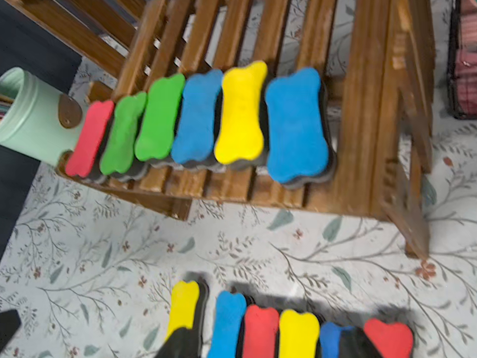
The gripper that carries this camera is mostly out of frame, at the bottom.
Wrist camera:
### Should you shift left or right to be lined up with the end blue eraser?
a: right b: left
a: right

### From the tips of the fingers, how far forward along the approach axis is the end blue eraser?
a: 0.132 meters b: 0.240 meters
a: 0.132 meters

### Please tell me if, in the camera image, the end effector must shift up or down to be aimed at the end blue eraser.
a: down b: up
b: up

